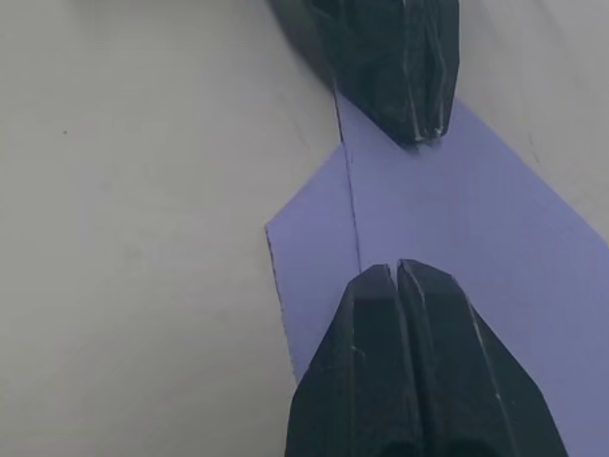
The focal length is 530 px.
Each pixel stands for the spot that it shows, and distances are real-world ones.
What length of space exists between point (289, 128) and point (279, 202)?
20 mm

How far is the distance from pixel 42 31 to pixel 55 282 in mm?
59

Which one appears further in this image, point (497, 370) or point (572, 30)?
point (572, 30)

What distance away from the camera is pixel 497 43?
0.16 meters

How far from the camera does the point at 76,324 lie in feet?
0.30

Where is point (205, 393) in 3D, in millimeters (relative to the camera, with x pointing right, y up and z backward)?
(-16, -27, -89)

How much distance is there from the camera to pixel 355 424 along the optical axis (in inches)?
2.30

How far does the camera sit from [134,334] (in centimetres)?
9.1

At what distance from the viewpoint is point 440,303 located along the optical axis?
7.4cm

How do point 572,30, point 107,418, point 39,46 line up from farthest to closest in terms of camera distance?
point 572,30
point 39,46
point 107,418

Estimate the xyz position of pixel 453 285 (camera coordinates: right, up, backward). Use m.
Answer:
(0.023, -0.009, -0.078)

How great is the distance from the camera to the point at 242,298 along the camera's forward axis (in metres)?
0.10

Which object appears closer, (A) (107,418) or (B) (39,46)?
(A) (107,418)

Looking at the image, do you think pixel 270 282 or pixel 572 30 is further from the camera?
pixel 572 30

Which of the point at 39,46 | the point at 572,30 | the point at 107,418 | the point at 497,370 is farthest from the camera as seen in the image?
the point at 572,30

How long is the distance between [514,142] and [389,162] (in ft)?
0.14

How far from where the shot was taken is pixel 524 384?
0.208ft

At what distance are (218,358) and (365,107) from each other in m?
0.07

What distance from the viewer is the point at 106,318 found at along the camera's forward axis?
9.1 centimetres

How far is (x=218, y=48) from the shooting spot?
125 mm

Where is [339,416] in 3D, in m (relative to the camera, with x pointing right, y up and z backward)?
(0.004, -0.022, -0.060)

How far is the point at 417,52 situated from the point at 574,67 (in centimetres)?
8.6
